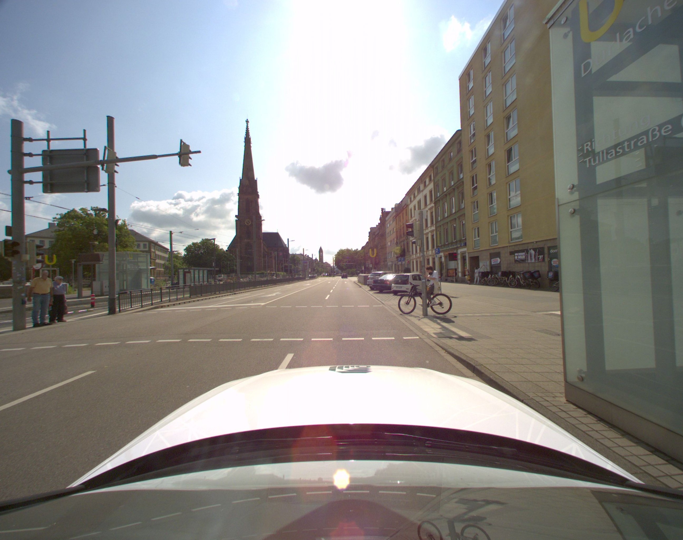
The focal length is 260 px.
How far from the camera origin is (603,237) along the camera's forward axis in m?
2.31

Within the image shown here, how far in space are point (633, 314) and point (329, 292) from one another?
19.8 m

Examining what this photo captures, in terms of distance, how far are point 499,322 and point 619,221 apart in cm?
580

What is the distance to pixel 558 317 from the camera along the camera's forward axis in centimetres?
281

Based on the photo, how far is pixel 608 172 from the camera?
227 centimetres

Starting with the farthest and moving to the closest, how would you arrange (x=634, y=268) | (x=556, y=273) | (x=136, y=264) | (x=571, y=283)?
(x=136, y=264), (x=556, y=273), (x=571, y=283), (x=634, y=268)

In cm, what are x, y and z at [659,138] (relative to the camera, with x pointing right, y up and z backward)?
(232, 95, -189)

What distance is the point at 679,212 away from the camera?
5.96 feet

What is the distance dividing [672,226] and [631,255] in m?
0.33

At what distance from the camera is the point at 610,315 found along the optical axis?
7.47 ft

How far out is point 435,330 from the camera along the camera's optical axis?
642 cm

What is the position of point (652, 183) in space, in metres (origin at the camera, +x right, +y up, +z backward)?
(2.34, 0.64, -1.96)

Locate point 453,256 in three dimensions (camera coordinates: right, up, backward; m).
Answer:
(12.63, 1.39, -30.13)

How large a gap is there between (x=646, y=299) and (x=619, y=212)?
29.1 inches

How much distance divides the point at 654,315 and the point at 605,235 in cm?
72

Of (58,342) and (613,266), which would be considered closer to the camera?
(613,266)

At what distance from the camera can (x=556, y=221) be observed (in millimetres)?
2792

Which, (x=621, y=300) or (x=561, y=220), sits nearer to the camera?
(x=621, y=300)

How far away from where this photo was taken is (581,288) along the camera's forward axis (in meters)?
2.55

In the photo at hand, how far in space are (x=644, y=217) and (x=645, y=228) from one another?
9 cm

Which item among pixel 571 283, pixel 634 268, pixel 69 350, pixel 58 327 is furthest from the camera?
pixel 58 327

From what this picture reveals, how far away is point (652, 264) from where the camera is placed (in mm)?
1979

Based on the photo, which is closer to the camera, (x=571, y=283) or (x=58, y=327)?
(x=571, y=283)
